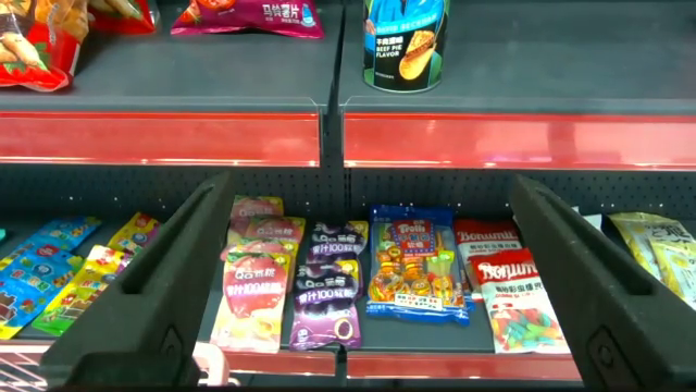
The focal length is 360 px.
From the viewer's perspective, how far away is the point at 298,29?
36.9 centimetres

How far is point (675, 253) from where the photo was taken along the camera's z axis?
0.643 m

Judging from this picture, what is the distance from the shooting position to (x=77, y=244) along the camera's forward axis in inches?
27.31

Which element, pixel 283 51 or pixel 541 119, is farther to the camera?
pixel 283 51

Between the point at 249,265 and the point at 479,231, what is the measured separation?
0.434 meters

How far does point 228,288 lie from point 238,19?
15.98 inches

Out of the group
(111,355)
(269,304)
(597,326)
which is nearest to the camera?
(111,355)

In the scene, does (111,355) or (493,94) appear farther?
(493,94)

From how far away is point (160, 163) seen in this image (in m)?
0.271

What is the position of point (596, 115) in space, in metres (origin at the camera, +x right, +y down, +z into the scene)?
(0.173, -0.060, 0.245)

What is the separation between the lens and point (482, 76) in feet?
0.942

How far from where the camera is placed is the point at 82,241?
0.700m

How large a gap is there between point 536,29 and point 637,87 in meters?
0.150

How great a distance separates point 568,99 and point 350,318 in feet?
1.406

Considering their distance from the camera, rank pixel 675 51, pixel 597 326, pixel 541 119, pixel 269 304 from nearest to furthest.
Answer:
pixel 597 326
pixel 541 119
pixel 675 51
pixel 269 304

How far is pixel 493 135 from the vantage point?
250 millimetres

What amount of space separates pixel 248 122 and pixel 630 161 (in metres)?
0.279

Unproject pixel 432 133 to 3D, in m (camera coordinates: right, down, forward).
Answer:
(0.059, -0.049, 0.251)

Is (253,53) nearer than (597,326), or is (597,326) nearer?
(597,326)

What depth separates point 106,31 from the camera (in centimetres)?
39.6

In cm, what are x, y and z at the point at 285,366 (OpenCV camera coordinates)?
(-9.8, 25.3, 54.2)

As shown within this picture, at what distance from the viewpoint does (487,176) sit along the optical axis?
2.181 feet

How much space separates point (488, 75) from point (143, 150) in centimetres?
28.2
